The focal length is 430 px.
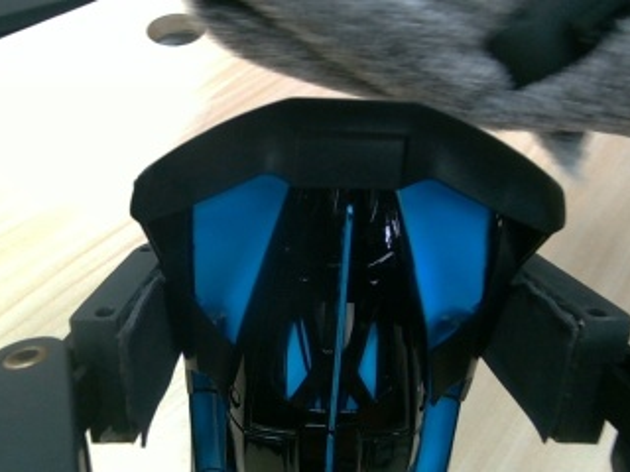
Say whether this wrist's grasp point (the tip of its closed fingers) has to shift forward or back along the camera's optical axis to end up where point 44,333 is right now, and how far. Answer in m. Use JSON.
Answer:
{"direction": "forward", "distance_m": 0.094}

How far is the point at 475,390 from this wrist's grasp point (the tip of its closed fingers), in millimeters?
150

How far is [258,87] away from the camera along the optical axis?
1.073 feet

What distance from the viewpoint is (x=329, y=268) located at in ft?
0.259

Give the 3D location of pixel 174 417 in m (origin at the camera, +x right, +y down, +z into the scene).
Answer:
(-0.066, 0.085, 0.194)

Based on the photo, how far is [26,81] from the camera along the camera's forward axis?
30.4 centimetres

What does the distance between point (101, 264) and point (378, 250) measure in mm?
202

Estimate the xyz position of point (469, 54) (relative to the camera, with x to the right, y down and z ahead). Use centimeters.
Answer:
(4.1, -4.9, 11.7)

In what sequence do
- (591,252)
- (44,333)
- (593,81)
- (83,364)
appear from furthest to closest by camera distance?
(591,252) → (44,333) → (593,81) → (83,364)

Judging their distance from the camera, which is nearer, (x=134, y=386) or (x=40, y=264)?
(x=134, y=386)

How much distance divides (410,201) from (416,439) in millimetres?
49

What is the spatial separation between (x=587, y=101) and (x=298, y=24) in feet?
0.248

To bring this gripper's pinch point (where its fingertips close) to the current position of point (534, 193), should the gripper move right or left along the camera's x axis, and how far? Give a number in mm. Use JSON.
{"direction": "right", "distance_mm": 32}

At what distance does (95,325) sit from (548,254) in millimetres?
272

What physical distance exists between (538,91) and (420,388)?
85 mm

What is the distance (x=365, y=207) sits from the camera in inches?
3.02

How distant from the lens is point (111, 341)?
63mm

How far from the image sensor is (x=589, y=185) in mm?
308

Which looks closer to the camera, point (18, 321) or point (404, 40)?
point (404, 40)

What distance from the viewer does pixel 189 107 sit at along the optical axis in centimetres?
30.7

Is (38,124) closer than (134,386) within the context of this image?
No

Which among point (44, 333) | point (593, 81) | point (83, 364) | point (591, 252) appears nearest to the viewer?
point (83, 364)

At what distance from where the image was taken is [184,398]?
0.199m

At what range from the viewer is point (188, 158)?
6.5cm

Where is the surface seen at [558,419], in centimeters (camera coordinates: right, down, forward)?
(3.5, 2.7, 6.4)

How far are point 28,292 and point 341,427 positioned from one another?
8.16 inches

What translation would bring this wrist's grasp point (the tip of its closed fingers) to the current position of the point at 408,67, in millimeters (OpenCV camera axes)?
(23, -52, 4)
